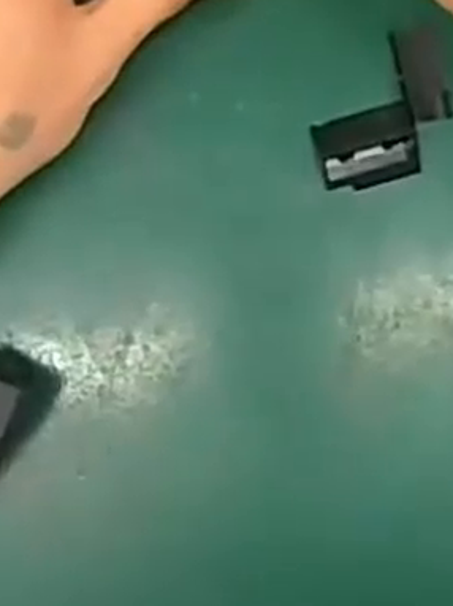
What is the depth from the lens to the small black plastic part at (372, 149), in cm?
38.1
